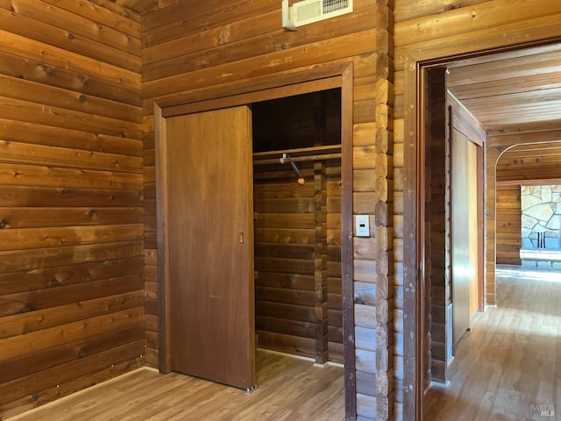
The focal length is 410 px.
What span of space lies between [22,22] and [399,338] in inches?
116

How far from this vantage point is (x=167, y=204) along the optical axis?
3.19 metres

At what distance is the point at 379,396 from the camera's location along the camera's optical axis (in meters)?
2.24

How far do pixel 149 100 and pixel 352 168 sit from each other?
1810mm

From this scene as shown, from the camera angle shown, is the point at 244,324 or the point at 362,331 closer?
the point at 362,331

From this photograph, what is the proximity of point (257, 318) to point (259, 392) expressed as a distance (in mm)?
1018

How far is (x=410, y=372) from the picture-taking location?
87.9 inches

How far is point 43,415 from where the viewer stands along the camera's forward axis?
2.55m

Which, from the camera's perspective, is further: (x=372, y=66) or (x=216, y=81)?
(x=216, y=81)

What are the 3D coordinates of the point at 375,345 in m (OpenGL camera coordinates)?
(0.53, -0.75, -2.31)

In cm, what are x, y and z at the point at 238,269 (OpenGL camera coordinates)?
(-29, -41, -286)

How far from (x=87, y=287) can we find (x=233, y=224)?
44.5 inches

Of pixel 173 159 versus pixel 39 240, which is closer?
pixel 39 240

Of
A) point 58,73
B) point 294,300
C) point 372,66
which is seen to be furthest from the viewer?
point 294,300

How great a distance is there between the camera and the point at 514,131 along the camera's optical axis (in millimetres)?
5477

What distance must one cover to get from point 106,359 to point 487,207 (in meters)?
5.04

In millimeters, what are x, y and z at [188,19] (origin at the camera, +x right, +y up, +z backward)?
(-664, 1382, -3008)

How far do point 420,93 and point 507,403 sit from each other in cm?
209

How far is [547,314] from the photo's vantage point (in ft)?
16.5

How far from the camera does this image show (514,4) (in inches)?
77.0

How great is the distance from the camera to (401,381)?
2.27 meters

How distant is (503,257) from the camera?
379 inches

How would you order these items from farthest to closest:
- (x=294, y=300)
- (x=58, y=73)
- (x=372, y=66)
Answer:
1. (x=294, y=300)
2. (x=58, y=73)
3. (x=372, y=66)
